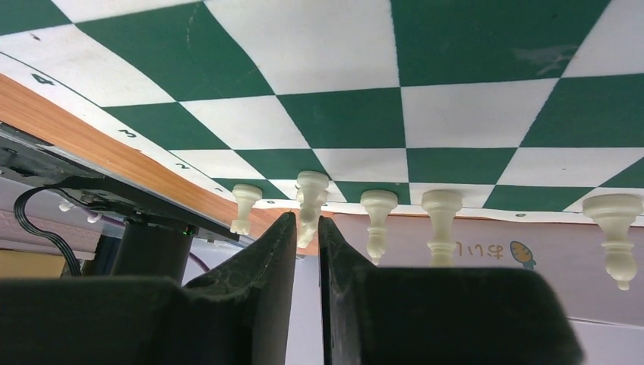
end effector tip to the pawn @ (614, 209) distance	13.0 cm
Euclidean distance to the board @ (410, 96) from fingertips	7.8 cm
